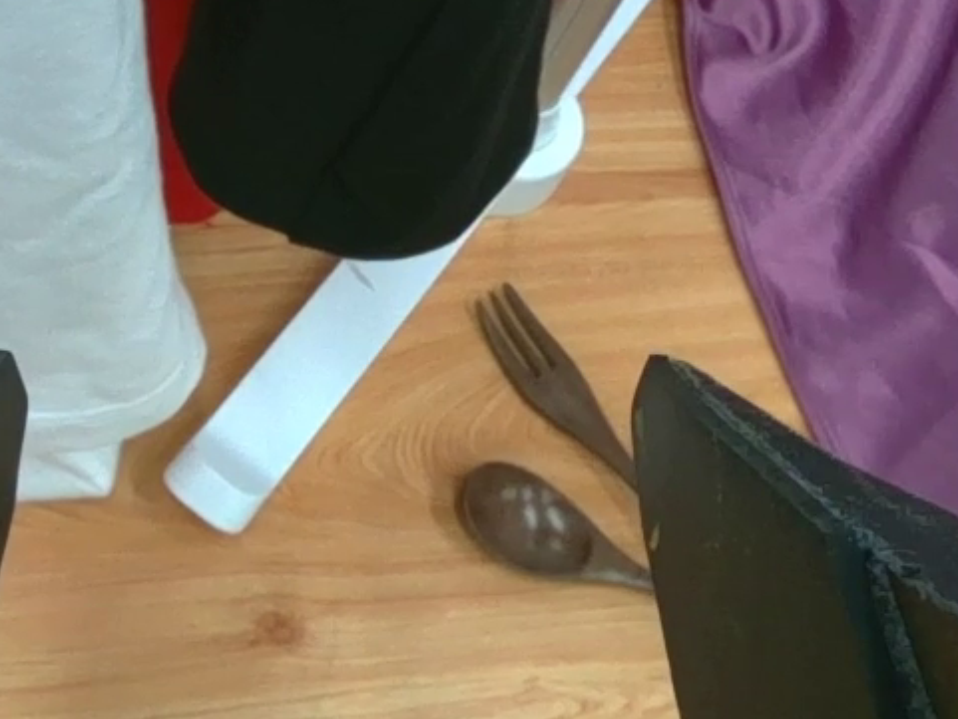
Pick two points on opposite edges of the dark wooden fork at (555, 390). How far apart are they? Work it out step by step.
Actual span ≈ 8.0 cm
Edges: (484, 295), (624, 481)
Span in pixels = √((624 − 484)² + (481 − 295)²) = 233 px
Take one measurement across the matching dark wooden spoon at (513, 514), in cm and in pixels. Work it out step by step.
Actual span ≈ 6.0 cm
Edges: (462, 476), (604, 583)
Span in pixels = √((604 − 462)² + (583 − 476)²) = 178 px
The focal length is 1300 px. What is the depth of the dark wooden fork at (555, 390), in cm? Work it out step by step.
Depth = focal length × actual span ÷ span in pixels = 1300 × 8.0 ÷ 233 = 44.6 cm
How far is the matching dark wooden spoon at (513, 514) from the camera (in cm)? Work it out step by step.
Depth = focal length × actual span ÷ span in pixels = 1300 × 6.0 ÷ 178 = 43.8 cm
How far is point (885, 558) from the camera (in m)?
0.09
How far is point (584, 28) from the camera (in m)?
0.41
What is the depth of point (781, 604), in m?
0.10
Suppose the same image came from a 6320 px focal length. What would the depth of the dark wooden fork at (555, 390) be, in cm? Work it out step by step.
Depth = focal length × actual span ÷ span in pixels = 6320 × 8.0 ÷ 233 = 217.0 cm
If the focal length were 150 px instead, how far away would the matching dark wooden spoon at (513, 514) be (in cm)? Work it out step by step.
Depth = focal length × actual span ÷ span in pixels = 150 × 6.0 ÷ 178 = 5.1 cm
